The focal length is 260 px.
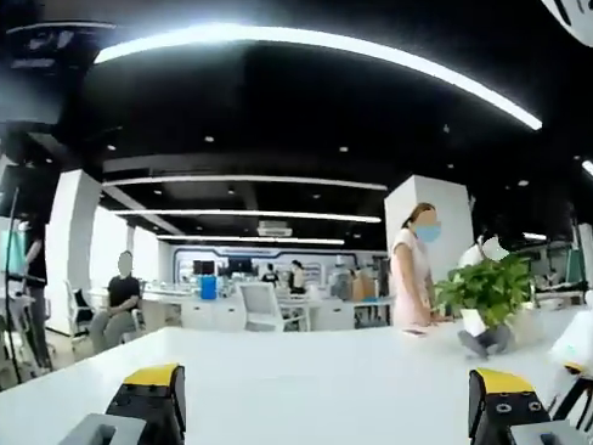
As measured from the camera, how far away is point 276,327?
81.69 inches

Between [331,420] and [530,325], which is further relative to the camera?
[530,325]

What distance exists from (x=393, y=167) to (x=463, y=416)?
132.25 inches

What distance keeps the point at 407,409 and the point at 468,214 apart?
11.425 ft

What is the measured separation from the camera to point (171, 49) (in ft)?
5.399

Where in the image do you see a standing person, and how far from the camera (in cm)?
(413, 282), 122.9 cm

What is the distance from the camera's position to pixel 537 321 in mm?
491

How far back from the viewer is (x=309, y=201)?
4838 millimetres

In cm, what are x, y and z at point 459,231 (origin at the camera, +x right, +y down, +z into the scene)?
(216.0, 8.9, 291.9)

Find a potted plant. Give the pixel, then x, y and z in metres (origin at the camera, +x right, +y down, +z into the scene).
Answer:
[490,291], at (0.583, 0.201, 0.595)

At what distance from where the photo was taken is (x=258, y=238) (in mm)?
5141

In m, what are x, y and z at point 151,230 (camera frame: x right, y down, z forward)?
(-3.308, 0.114, 5.158)

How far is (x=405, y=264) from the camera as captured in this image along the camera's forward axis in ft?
4.200

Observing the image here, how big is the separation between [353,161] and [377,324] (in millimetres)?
2319

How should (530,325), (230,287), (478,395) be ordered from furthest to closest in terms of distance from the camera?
(230,287) > (530,325) > (478,395)

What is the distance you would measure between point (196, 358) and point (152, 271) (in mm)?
5109

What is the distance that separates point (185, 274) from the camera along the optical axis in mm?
4955

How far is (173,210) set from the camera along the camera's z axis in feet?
15.954

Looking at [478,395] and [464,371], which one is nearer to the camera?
[478,395]
